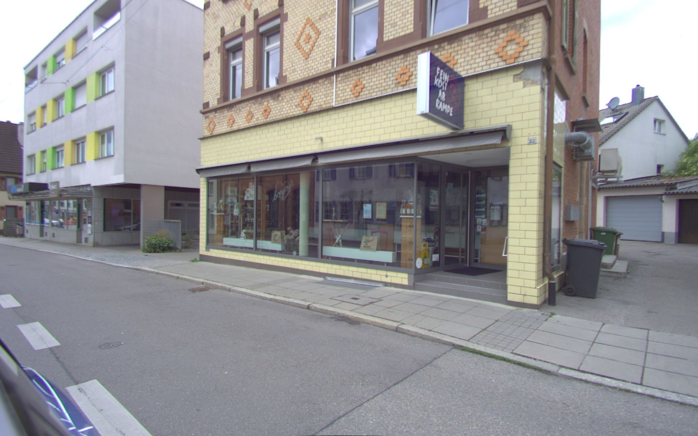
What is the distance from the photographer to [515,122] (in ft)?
19.5

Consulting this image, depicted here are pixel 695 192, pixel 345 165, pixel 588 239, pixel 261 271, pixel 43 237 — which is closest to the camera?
pixel 588 239

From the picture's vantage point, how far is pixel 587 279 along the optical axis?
6.57 m

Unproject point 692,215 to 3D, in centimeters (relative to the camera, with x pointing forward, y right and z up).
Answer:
(1732, 1666, 6)

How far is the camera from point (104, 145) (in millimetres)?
18987

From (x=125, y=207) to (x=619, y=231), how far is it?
75.8ft

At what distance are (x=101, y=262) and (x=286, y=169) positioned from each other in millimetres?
8696

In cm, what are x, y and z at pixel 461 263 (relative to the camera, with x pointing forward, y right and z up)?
(819, 265, -104)

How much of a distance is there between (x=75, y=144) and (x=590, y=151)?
82.3ft

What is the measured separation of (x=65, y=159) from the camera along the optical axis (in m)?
21.8

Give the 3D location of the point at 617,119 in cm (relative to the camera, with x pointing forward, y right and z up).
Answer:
(1129, 851, 293)

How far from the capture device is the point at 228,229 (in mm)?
12096

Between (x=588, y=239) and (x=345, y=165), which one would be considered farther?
(x=345, y=165)

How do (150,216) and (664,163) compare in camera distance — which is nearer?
(150,216)

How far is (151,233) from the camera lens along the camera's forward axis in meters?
17.7

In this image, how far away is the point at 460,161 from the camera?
310 inches

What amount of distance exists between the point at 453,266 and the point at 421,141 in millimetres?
2849

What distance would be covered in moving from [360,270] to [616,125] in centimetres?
940

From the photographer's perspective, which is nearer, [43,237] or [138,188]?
[138,188]

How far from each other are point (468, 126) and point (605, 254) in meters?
3.31

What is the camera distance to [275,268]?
9687 millimetres

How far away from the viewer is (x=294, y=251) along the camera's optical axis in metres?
9.64

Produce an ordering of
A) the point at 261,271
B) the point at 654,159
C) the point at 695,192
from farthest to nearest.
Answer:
the point at 654,159, the point at 695,192, the point at 261,271
